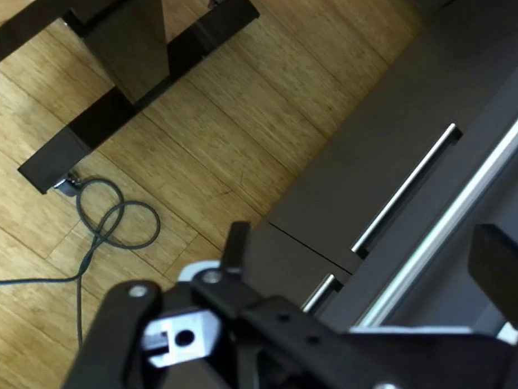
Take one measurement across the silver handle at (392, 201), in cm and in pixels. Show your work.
Actual size ≈ 17.3 cm
Opposite edges: (352, 251), (455, 124)
Apparent size = √((455 - 352)² + (251 - 124)²) = 164 px
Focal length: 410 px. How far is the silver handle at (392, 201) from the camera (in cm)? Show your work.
Distance = focal length × actual size / apparent size = 410 × 17.3 / 164 = 43.2 cm
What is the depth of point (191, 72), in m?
1.020
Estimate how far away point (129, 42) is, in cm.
50.2
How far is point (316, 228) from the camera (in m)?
0.621
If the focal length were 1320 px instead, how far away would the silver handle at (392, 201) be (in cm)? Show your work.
Distance = focal length × actual size / apparent size = 1320 × 17.3 / 164 = 139.2 cm
